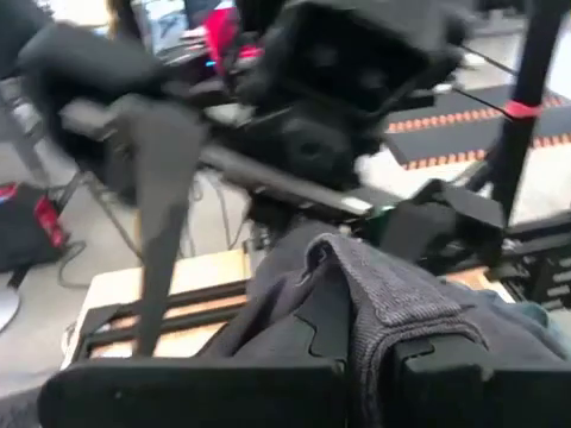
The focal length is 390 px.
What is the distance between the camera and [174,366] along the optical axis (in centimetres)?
3.6

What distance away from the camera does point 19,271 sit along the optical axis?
1992mm

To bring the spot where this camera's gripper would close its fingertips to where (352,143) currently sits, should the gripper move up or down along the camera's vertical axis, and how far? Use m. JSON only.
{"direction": "up", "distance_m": 0.051}

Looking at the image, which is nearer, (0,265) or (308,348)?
(308,348)

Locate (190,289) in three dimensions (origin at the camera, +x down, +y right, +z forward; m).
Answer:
(0.141, -0.175, 0.732)

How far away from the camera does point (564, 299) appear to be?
75.5cm

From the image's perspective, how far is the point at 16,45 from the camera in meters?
1.845

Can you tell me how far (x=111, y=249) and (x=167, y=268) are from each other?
2103mm

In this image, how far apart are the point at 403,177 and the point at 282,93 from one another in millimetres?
2068

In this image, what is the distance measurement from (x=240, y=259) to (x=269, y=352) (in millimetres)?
728

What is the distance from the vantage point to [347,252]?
0.305 ft

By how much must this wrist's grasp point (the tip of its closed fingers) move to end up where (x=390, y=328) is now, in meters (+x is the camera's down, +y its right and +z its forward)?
(0.001, 0.000, -0.040)

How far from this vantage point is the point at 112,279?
2.614ft

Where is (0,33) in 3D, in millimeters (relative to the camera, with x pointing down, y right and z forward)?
(-798, -1257, 1803)

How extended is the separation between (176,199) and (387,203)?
9.4 centimetres

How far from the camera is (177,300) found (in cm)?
70.7

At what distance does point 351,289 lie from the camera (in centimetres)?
8.5

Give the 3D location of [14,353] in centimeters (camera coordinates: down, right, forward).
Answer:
(55.1, -106.2, 158.5)

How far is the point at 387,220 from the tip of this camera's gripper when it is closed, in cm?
6.1

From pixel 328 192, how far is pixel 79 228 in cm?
236.0

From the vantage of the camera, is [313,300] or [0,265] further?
[0,265]

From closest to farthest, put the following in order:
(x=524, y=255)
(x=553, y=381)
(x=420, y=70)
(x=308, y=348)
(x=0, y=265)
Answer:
(x=553, y=381) → (x=308, y=348) → (x=420, y=70) → (x=524, y=255) → (x=0, y=265)

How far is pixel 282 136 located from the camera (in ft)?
0.530

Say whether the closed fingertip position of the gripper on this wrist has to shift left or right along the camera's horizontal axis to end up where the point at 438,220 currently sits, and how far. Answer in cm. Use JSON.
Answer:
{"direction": "right", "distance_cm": 4.7}

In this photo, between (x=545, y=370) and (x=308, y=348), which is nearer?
(x=545, y=370)

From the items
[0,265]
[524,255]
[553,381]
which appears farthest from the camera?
[0,265]

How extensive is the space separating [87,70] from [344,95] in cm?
9.5
